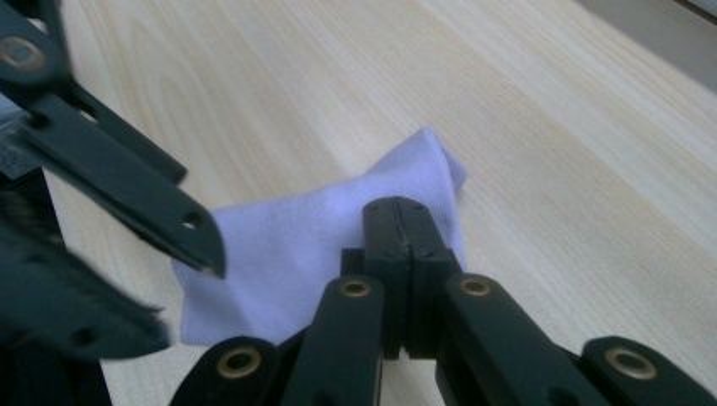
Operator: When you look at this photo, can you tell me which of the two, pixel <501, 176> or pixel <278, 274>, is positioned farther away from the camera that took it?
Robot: pixel <501, 176>
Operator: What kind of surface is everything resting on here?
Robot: A light wood-grain surface
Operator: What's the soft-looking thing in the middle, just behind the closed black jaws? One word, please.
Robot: Cloth
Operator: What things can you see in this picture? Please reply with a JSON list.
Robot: ["purple cloth", "black gripper with closed jaws", "second black gripper with open jaws", "light wood-grain surface"]
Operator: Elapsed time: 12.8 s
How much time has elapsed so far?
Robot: 12.8 seconds have elapsed.
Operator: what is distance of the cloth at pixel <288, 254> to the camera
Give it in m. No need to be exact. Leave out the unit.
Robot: 0.12
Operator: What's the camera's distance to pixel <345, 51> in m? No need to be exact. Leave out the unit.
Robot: 0.17
